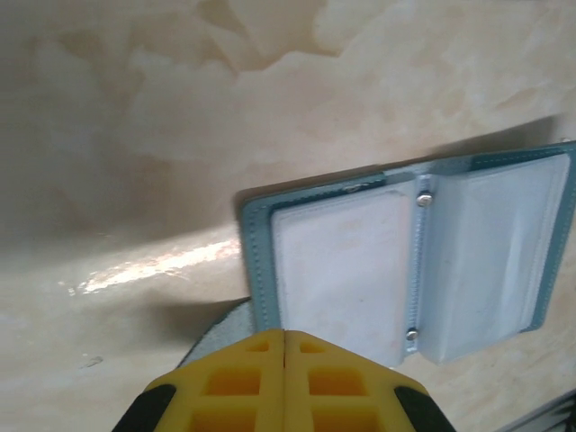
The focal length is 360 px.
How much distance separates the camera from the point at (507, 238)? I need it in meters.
0.153 m

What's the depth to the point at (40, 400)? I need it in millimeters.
122 mm

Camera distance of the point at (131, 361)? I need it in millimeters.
129 mm

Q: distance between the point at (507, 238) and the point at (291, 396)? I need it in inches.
5.3 in

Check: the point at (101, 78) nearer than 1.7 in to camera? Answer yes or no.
No

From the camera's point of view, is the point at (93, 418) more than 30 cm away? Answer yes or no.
No

